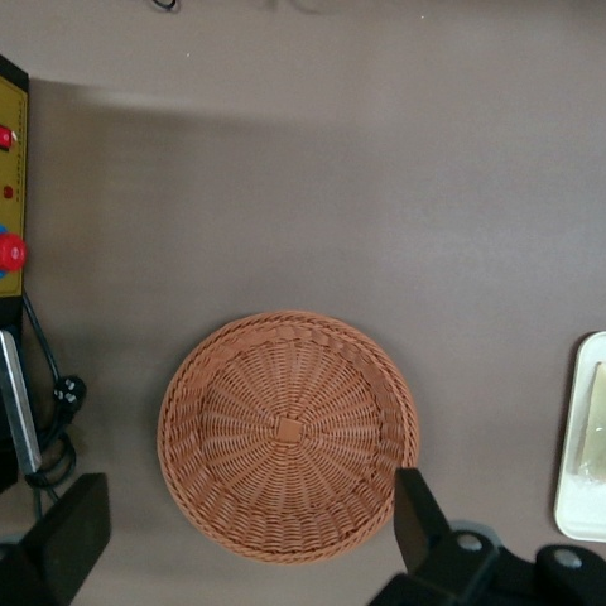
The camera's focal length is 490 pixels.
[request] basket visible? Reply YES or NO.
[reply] YES.
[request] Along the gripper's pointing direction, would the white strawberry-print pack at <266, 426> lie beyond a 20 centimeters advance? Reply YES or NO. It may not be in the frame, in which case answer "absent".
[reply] absent
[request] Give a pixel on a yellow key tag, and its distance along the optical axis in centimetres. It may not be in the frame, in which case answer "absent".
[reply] absent
